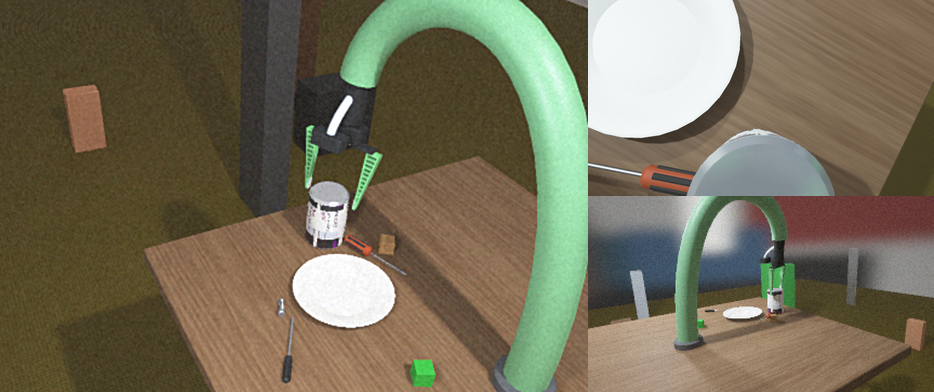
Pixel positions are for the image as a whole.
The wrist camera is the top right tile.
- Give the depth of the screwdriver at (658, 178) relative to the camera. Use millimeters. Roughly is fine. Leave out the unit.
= 197
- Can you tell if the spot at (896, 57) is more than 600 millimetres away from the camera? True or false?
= false
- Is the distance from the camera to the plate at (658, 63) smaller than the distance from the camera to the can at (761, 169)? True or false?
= false
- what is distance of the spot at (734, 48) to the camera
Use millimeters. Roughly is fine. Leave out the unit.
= 214
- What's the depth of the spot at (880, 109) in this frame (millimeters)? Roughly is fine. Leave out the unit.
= 233
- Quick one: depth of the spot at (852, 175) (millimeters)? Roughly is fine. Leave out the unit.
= 226
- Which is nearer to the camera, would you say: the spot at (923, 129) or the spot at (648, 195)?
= spot at (648, 195)
